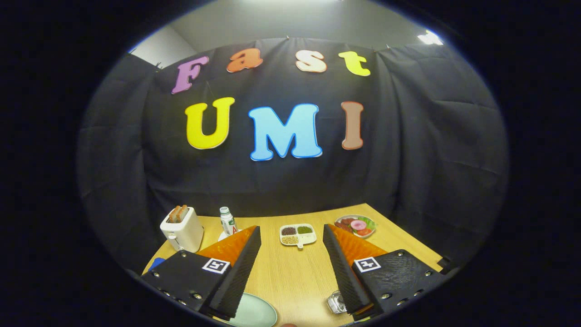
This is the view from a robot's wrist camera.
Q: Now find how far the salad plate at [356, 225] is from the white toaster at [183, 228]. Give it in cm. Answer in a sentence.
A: In the real scene, the white toaster at [183, 228] and the salad plate at [356, 225] are separated by 68.6 cm, point to point.
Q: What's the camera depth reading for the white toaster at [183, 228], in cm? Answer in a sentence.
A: The depth at the white toaster at [183, 228] is 36.9 cm.
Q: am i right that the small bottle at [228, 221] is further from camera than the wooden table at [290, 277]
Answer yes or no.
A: Yes
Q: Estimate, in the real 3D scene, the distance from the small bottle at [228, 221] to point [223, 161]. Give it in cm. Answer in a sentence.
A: The actual distance between the small bottle at [228, 221] and point [223, 161] is close to 34.2 cm.
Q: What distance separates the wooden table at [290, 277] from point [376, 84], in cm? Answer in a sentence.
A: distance from the wooden table at [290, 277] to point [376, 84] is roughly 121.5 cm
